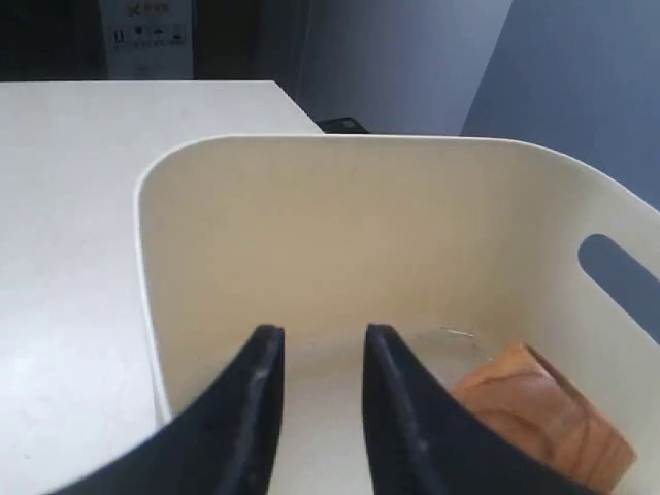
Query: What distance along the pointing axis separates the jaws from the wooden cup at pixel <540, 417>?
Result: 7.2 centimeters
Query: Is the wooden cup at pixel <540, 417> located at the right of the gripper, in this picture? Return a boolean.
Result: True
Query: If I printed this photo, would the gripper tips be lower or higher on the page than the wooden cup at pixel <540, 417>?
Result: Higher
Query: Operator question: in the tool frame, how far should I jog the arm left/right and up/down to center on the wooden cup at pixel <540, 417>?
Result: Right by 9.1 centimeters; down by 7.9 centimeters
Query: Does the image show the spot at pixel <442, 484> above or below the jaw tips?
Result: Below
